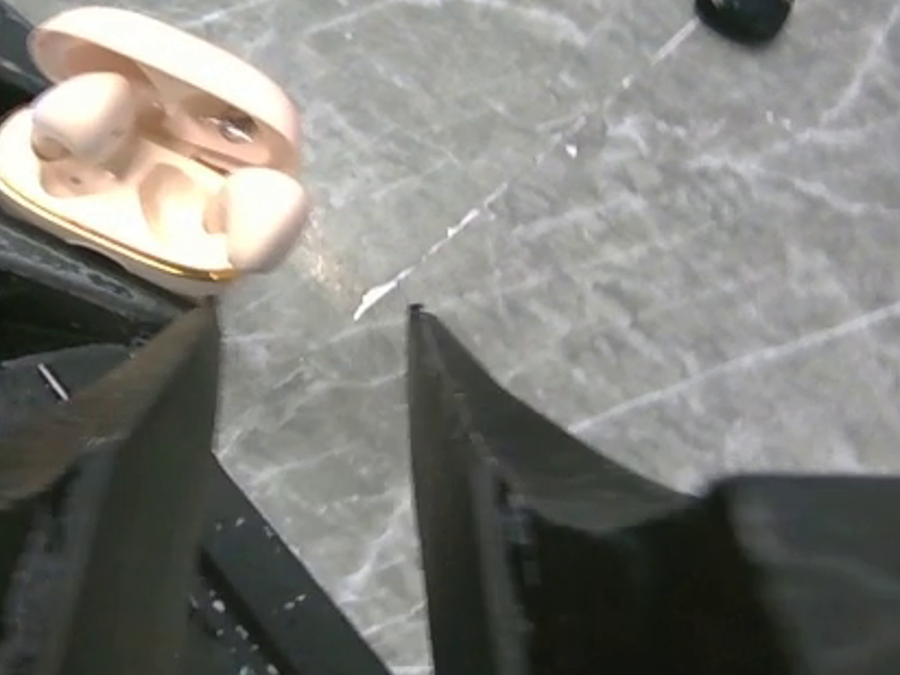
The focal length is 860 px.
measured depth of the charging case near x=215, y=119:
15.7 centimetres
the charging case left or right of hand:
Left
fingertip approach offset of the cream earbud near x=258, y=208:
1.1 centimetres
